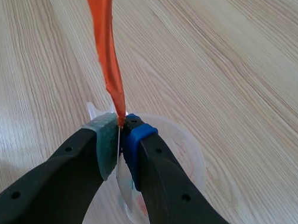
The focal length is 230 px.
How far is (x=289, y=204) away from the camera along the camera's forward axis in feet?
0.72

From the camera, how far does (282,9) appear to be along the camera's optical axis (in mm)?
352

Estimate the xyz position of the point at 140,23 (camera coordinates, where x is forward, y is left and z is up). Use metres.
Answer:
(0.361, 0.014, 0.136)

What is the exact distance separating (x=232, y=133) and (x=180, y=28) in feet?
0.59

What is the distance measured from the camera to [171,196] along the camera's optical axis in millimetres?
65

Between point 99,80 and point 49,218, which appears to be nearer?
point 49,218

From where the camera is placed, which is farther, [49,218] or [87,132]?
[87,132]

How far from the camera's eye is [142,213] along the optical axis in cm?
22.4

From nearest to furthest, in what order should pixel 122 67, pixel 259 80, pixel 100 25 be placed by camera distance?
1. pixel 100 25
2. pixel 259 80
3. pixel 122 67

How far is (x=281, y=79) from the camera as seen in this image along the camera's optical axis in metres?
0.29

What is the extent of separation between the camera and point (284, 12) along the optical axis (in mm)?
349

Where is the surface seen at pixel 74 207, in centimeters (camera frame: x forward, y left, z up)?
(8.4, 2.8, -3.5)

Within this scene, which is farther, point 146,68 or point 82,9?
point 82,9

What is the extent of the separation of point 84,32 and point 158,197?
34.1 centimetres

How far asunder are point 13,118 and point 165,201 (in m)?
0.29

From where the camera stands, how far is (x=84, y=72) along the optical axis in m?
0.32

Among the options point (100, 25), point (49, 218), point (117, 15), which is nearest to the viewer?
point (49, 218)

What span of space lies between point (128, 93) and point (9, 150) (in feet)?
0.53

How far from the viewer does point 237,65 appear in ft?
1.01

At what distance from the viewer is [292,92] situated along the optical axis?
0.28 metres

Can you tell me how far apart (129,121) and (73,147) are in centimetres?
3.5

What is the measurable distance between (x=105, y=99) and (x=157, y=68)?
0.08 metres

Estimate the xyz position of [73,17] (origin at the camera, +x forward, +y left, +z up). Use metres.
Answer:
(0.381, 0.126, 0.156)
